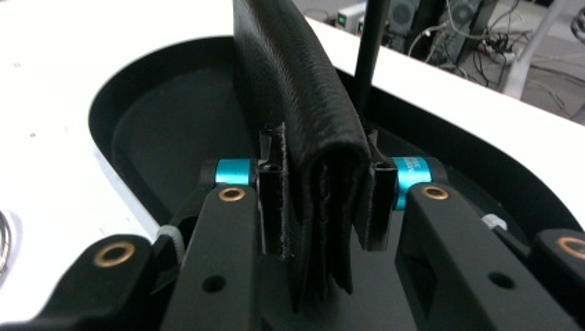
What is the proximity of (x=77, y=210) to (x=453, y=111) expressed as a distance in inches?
11.21

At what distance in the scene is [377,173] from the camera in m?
0.075

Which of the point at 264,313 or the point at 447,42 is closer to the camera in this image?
the point at 264,313

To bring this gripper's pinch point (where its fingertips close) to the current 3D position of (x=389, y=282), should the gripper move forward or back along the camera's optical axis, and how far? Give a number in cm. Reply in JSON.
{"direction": "forward", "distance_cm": 3.2}

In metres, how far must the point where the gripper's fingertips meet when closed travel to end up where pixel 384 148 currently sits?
0.105

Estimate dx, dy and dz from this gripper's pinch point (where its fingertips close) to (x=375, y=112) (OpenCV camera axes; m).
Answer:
(0.049, -0.043, 0.096)

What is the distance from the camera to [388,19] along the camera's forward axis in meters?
1.318

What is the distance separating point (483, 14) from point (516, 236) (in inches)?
59.80

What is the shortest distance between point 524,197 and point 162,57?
0.261m

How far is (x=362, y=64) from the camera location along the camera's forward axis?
18.0 cm

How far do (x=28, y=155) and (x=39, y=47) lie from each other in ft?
0.551

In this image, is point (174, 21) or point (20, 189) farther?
point (174, 21)

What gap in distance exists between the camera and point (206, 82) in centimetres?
25.6

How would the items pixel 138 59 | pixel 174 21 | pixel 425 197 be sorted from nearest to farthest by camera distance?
pixel 425 197 < pixel 138 59 < pixel 174 21

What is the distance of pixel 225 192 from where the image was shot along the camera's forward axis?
0.220 feet

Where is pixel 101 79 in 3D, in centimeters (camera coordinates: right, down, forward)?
(-16.8, -7.6, 26.3)

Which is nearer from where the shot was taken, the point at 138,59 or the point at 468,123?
the point at 138,59

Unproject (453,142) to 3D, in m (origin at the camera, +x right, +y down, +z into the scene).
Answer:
(0.097, -0.014, 0.181)

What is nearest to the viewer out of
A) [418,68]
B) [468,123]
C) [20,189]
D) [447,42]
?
[20,189]

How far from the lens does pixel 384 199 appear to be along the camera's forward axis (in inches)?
3.06

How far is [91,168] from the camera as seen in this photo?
0.634ft

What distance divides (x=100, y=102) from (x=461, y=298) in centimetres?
22.2

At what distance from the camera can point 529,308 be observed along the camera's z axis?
4.1 cm

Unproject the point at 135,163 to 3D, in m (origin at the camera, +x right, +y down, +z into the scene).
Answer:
(-0.102, -0.001, 0.195)

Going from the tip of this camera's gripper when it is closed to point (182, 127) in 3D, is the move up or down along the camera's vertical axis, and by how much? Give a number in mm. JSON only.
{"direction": "up", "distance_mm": 34}

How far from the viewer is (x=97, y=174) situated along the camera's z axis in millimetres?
190
